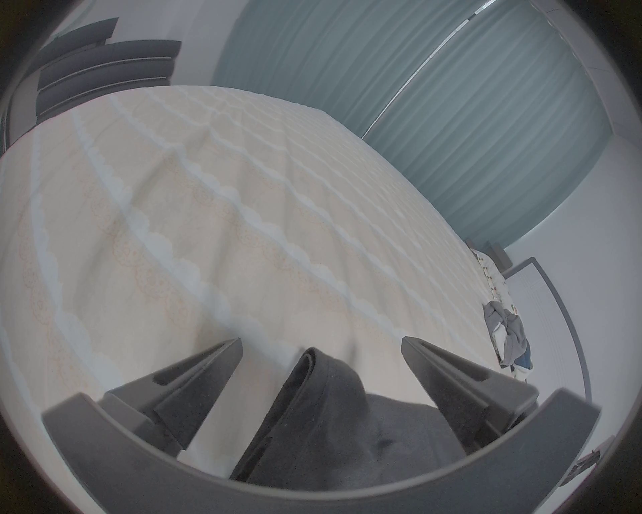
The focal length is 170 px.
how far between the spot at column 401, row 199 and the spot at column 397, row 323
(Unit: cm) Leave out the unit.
44.0
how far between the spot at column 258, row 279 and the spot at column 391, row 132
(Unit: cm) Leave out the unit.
144.7
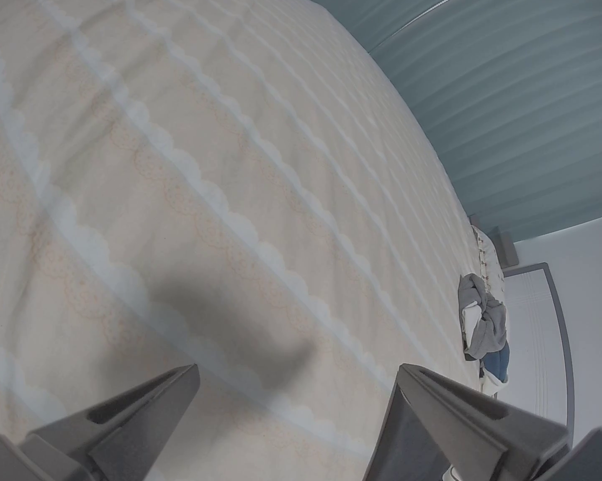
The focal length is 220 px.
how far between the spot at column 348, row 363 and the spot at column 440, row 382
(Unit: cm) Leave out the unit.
12.1
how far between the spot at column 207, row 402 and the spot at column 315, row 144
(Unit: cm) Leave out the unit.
25.3
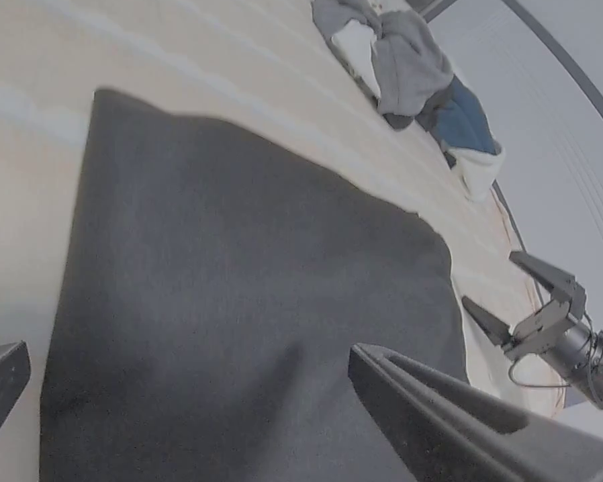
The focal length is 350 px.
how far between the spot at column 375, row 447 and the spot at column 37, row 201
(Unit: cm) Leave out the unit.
19.3
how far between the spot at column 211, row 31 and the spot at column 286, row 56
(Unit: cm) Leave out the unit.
9.8
